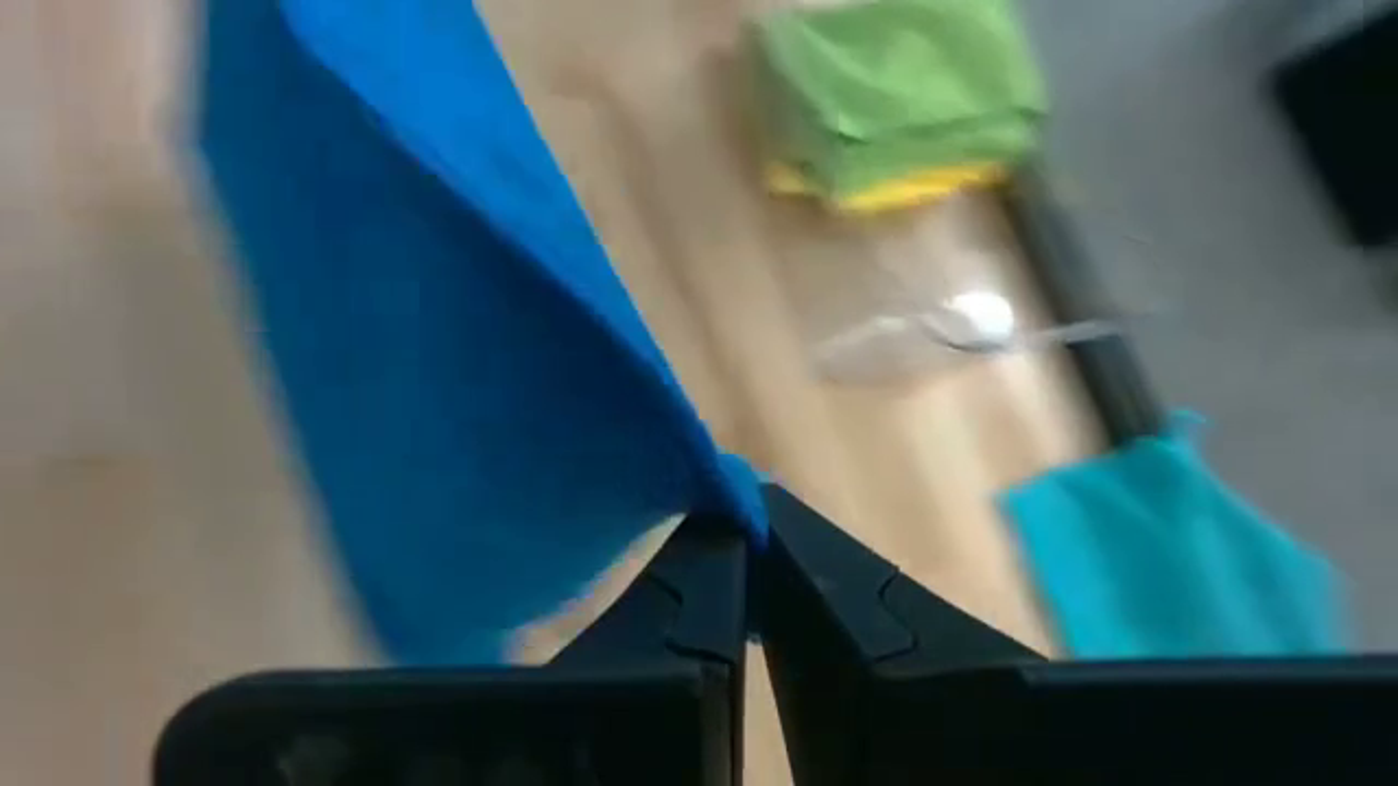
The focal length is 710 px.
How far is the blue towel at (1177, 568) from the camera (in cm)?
42.6
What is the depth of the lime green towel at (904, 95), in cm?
39.2
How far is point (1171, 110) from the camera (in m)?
2.022
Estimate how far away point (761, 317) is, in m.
0.399
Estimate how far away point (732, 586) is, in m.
0.072
